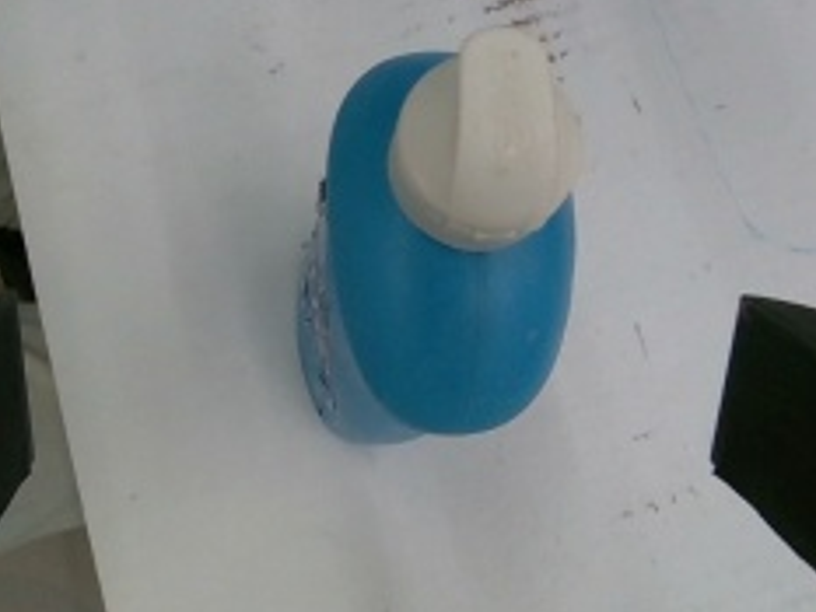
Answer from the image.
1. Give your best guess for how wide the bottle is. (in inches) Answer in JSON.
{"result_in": 2.0}
